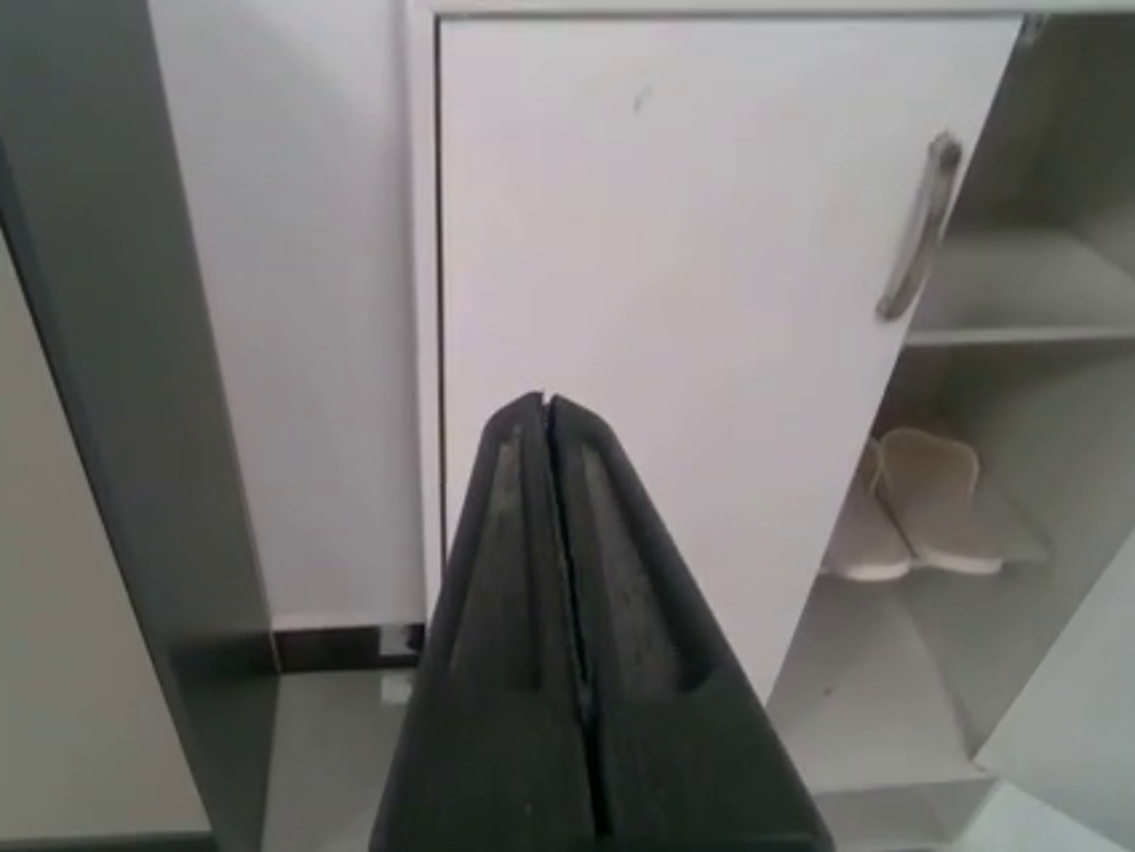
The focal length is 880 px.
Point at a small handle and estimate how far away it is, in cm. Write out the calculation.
Pixel: (933, 206)
Opposite edges: (893, 319), (953, 137)
Span in pixels = √((953 - 893)² + (319 - 137)²) = 192 px
Physical span ≈ 7.8 cm
Distance = focal length × physical span / span in pixels = 880 × 7.8 / 192 = 35.8 cm
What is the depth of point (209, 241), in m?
0.609
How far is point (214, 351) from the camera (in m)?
0.659
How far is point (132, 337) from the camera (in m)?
0.469
